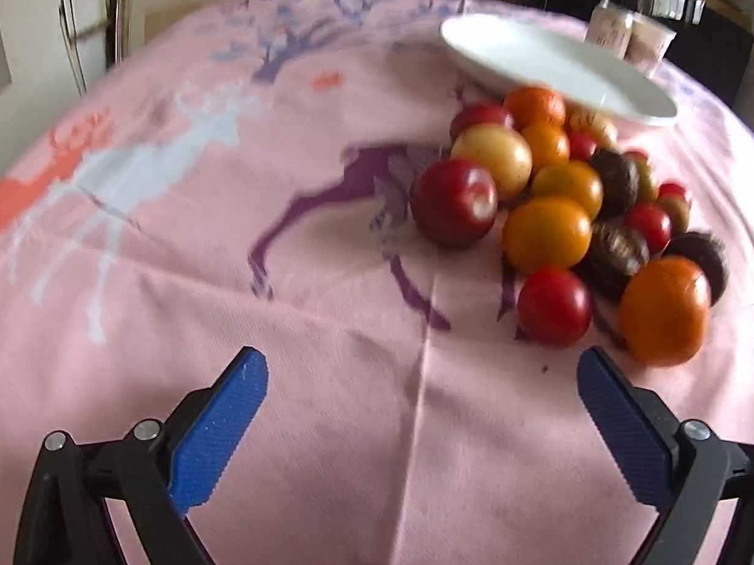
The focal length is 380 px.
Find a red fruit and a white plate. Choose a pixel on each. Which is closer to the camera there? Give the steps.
Red fruit: at (456, 197), depth ≈ 15.9 cm
White plate: at (500, 53), depth ≈ 37.6 cm
Depths: 15.9 < 37.6
Closer to the camera: red fruit
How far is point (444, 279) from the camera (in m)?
0.168
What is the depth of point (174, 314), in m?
0.135
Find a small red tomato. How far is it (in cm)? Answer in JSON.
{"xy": [555, 302], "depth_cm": 13.9}
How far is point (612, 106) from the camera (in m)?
0.339
